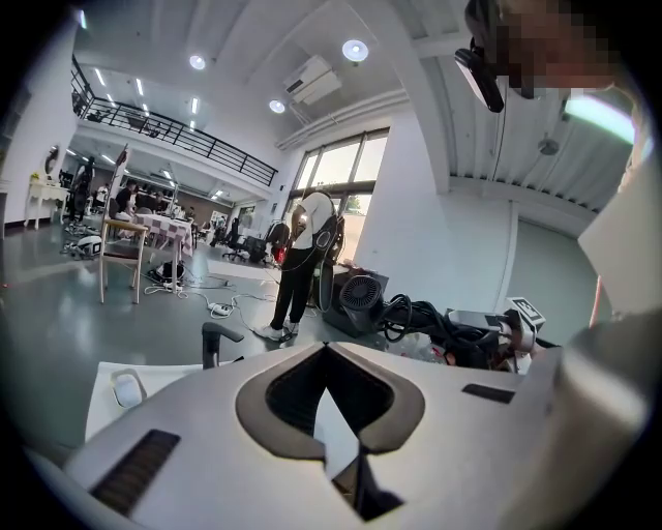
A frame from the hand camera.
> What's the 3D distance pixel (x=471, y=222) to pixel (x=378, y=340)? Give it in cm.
approx. 214.0 cm
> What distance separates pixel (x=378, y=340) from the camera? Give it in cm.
approx. 196.2 cm
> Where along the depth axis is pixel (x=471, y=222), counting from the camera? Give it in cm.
approx. 173.2 cm
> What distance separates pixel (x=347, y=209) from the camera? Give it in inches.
approx. 143.8 in
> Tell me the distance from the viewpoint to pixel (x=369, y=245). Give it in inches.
approx. 107.3 in
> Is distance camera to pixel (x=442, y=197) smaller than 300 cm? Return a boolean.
true
